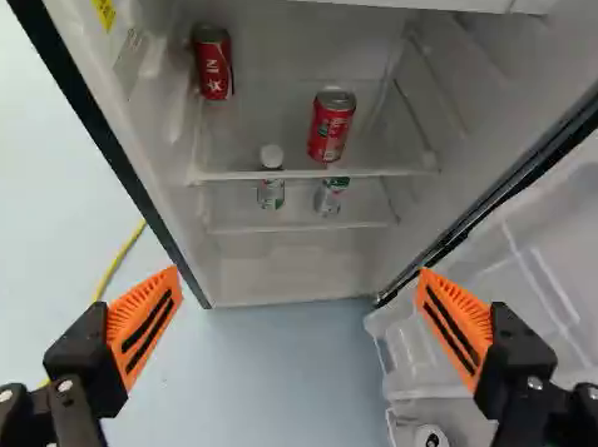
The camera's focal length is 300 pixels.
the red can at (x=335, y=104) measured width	5.1 cm
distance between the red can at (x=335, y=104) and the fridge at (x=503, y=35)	20.7 cm
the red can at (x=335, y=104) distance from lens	39.7 cm
